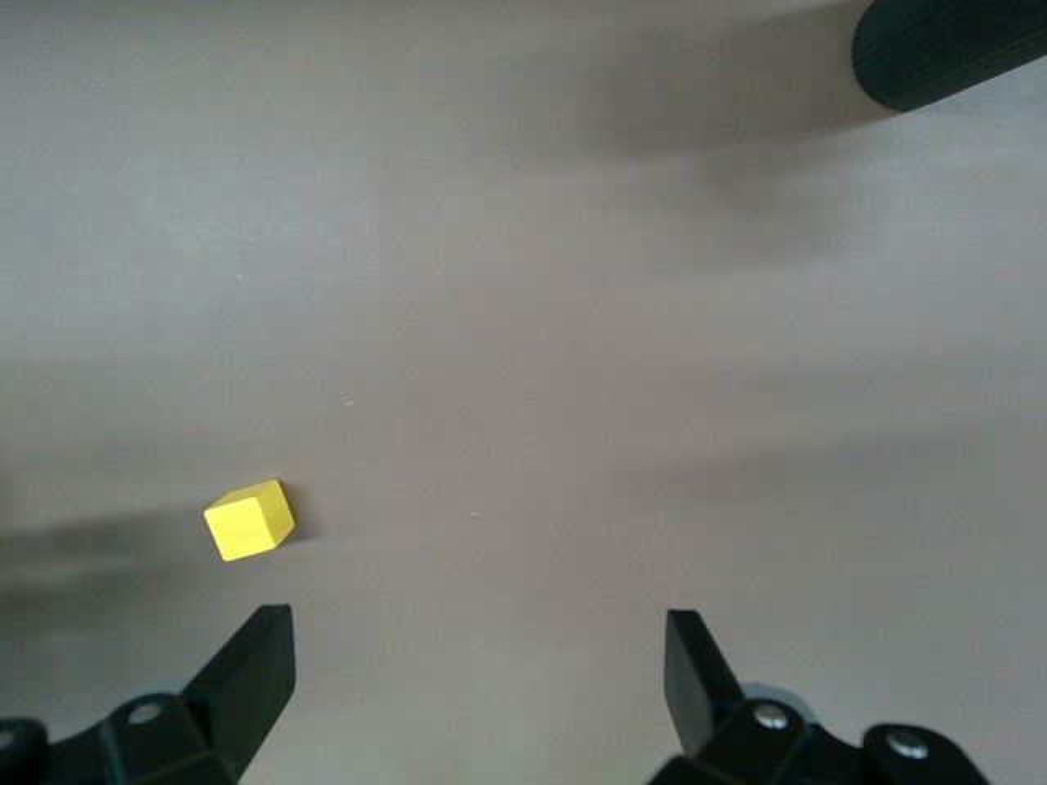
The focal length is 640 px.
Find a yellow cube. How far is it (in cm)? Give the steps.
Position in the image: (249, 522)
Opposite edges: (238, 489), (262, 552)
Apparent span = sqrt((262 - 238)^2 + (552 - 489)^2) = 67 px
Physical span: about 5.9 cm
Distance = focal length * physical span / apparent span = 640 * 5.9 / 67 = 56.4 cm
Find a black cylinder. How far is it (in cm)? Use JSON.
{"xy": [918, 49], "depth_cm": 42.6}
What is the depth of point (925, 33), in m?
0.409
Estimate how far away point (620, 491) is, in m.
0.582
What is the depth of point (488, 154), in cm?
52.6
